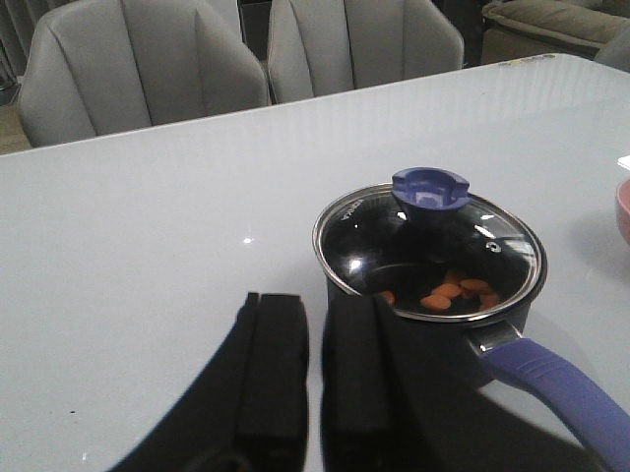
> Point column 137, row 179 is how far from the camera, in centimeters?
67.1cm.
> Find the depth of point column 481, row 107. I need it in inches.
Depth: 32.1in.
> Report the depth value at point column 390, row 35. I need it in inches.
Somewhere near 46.5in.
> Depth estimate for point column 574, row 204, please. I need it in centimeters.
Around 56.8cm.
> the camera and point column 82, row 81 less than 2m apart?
Yep
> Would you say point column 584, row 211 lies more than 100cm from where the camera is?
Nope
